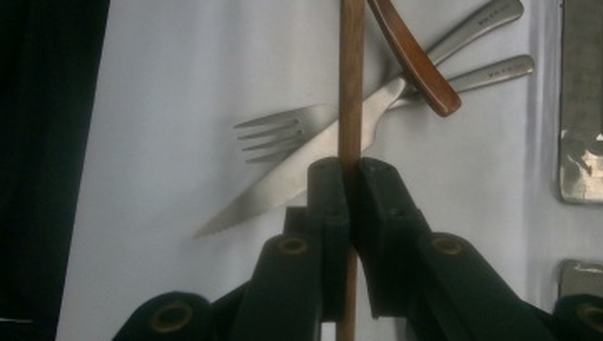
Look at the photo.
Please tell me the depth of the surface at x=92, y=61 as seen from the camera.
The surface at x=92, y=61 sits about 6.9 inches away.
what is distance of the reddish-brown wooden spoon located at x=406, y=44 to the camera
It's 7.2 inches away.
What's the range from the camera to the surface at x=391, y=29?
Depth: 7.2 inches.
